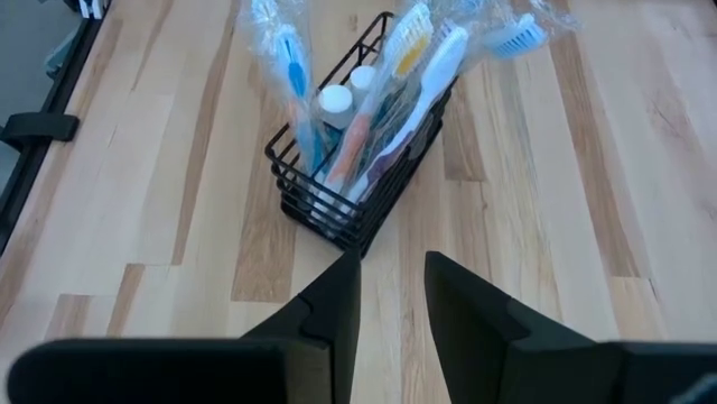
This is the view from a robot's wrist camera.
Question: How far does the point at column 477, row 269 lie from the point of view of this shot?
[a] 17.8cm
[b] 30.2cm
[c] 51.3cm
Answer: b

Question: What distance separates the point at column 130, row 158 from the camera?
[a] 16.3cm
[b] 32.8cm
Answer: b

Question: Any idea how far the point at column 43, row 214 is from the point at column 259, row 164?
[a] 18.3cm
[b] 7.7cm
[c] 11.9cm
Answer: a

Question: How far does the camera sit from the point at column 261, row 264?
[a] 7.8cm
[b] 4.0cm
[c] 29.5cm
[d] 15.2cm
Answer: c

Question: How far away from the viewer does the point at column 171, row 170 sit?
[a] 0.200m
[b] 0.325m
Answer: b

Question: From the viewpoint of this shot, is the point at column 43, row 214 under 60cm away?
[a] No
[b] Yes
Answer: b

